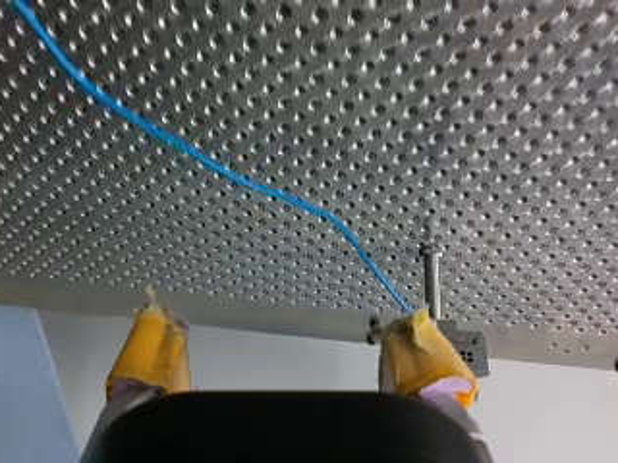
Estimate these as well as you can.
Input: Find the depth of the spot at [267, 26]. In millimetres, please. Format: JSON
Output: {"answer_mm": 338}
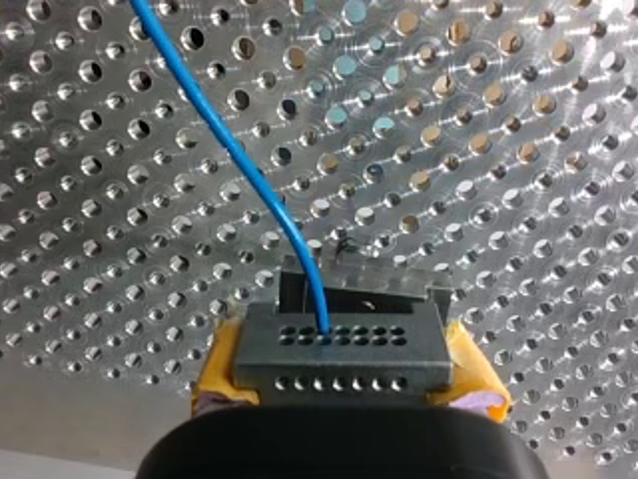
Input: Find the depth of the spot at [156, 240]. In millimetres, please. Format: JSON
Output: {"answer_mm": 280}
